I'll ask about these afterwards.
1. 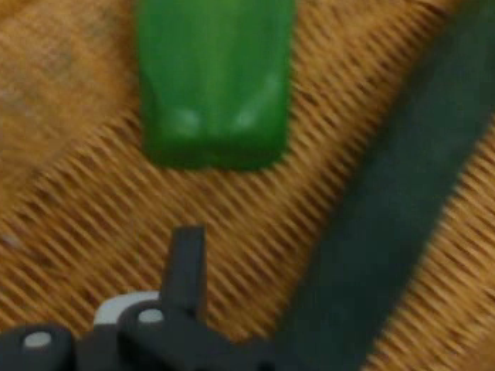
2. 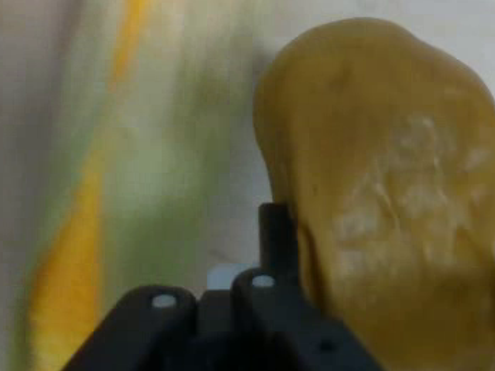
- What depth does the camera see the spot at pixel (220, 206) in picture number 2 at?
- approximately 27.6 centimeters
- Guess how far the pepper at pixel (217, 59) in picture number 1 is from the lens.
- approximately 30.0 centimeters
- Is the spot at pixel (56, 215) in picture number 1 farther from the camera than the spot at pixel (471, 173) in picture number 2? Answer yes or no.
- yes
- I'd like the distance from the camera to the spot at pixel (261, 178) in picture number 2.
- approximately 27.8 centimeters
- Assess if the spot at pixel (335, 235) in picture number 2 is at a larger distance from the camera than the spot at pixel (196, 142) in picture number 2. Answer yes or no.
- no
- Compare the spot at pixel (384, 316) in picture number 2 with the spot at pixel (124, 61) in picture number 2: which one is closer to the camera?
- the spot at pixel (384, 316) in picture number 2
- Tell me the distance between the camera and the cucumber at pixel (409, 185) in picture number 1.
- approximately 30.8 centimeters
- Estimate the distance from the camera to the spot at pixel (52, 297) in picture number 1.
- approximately 33.7 centimeters
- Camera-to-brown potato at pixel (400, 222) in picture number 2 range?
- approximately 16.1 centimeters
